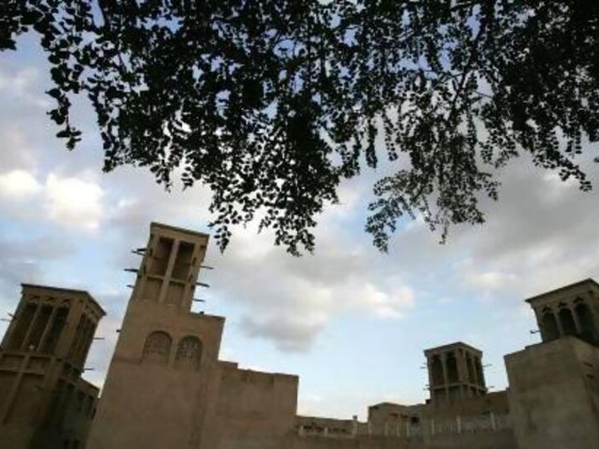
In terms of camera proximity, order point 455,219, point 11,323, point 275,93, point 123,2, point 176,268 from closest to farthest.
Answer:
point 123,2 → point 275,93 → point 455,219 → point 176,268 → point 11,323

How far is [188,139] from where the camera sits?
254 inches

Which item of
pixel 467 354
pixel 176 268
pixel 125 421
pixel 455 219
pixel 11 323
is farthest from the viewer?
pixel 467 354

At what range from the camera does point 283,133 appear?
712 cm

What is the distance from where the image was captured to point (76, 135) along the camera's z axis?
16.7 feet

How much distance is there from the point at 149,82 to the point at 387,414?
1848 inches

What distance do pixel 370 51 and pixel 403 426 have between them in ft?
101

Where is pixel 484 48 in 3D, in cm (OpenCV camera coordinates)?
(304, -289, 735)

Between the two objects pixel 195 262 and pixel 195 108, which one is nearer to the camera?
pixel 195 108

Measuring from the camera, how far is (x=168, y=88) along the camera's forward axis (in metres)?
5.78

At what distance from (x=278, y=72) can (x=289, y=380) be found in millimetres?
22185

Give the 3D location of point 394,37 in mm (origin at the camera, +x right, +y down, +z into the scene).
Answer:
(1530, -3004, 7233)

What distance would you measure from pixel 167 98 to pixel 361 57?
312cm

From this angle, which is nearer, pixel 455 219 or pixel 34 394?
pixel 455 219

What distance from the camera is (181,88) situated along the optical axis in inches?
237

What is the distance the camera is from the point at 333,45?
6.87 m

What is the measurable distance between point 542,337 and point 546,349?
13241mm

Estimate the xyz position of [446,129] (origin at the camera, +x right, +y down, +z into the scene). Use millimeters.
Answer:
(2562, -1664, 7842)

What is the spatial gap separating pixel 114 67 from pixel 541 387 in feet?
84.1

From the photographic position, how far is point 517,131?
7.64 metres

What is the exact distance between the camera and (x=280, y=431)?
2425cm

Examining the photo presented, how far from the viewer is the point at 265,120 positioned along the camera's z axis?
22.8 feet

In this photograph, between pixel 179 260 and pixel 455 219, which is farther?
pixel 179 260
